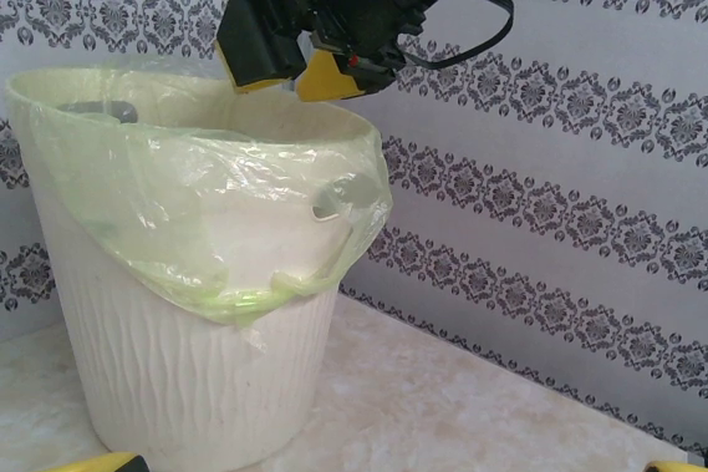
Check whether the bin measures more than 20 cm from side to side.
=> Yes.
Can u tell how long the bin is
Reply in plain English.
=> 37.3 cm end to end.
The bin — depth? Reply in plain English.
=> I'd say 28.9 cm.
